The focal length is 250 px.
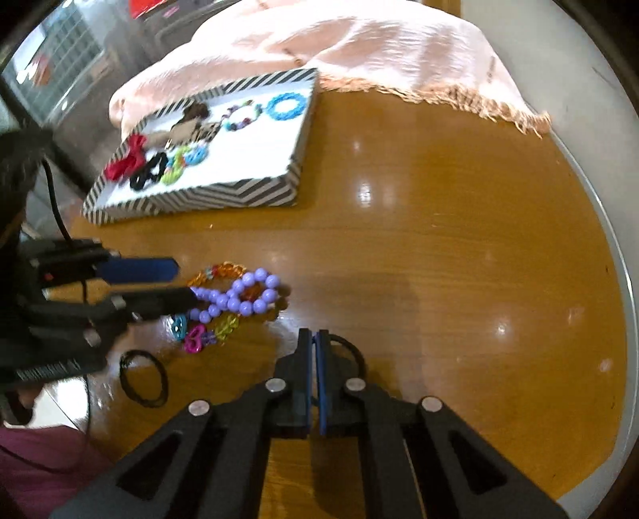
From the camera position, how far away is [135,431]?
0.456 ft

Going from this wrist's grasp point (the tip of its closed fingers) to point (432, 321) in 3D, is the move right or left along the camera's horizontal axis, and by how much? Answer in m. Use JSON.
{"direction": "right", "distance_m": 0.077}

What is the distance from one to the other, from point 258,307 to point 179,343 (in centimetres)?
7.8

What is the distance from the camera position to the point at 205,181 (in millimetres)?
231

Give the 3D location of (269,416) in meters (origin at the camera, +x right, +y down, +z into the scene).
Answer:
(-0.013, 0.046, 0.069)

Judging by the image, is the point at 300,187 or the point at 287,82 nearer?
the point at 300,187

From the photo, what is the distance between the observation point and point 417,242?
162 mm

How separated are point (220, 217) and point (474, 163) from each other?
0.251 m

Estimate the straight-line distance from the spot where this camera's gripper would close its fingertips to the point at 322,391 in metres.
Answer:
0.051

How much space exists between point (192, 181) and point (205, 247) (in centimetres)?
9.8

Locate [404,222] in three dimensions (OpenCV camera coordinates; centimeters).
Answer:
(7.1, -3.8, 17.0)

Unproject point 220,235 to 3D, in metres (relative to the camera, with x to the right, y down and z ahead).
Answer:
(-0.076, -0.032, 0.198)

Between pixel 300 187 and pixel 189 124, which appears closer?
pixel 300 187

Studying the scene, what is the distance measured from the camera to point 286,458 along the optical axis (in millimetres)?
121

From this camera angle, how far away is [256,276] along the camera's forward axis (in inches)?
6.20

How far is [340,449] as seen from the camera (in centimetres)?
11.8

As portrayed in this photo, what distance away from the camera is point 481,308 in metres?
0.134

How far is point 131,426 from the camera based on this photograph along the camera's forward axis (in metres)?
0.141

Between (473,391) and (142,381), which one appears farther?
(142,381)

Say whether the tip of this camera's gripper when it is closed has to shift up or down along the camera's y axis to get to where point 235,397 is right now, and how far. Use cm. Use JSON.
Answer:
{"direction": "down", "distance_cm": 4.6}

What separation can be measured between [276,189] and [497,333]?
0.620ft

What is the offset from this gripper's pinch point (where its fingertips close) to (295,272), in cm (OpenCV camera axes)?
(-1.1, -3.7, 4.2)

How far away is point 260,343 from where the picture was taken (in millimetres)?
155

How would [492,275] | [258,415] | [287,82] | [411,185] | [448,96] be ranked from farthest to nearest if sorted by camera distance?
[287,82]
[448,96]
[411,185]
[492,275]
[258,415]

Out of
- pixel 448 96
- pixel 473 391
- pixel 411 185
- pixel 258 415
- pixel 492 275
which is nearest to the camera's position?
pixel 258 415

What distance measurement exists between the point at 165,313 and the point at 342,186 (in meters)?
0.162

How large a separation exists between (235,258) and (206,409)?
0.136 meters
